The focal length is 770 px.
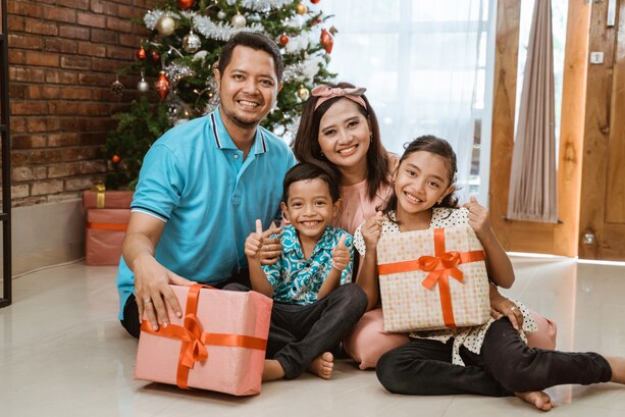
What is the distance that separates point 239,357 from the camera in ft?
6.51

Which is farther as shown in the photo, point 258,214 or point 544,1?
point 544,1

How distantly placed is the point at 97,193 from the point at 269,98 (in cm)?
183

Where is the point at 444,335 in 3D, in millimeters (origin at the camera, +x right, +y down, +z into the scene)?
(381, 369, 2222)

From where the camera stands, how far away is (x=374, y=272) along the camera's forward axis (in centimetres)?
230

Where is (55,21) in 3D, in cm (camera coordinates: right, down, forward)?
(-132, -96, 393)

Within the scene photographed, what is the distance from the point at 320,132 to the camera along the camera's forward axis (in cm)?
259

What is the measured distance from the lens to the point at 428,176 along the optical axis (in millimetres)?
2210

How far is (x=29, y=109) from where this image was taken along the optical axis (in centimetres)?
380

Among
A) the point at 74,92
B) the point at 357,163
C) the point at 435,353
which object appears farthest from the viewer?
the point at 74,92

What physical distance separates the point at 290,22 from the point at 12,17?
1554mm

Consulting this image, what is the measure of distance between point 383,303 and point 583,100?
2.85 meters

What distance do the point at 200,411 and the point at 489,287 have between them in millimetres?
911

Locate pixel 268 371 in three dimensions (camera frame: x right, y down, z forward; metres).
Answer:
(-0.12, 0.46, 2.17)

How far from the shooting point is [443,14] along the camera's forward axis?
15.4ft

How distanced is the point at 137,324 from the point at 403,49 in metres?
2.89

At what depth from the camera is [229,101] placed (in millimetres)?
2491

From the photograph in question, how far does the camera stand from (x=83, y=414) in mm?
1958

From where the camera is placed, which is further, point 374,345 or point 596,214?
point 596,214

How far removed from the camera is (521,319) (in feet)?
7.16

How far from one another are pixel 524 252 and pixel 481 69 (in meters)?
1.14

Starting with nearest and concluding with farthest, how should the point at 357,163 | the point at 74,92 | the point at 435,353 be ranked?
the point at 435,353 < the point at 357,163 < the point at 74,92
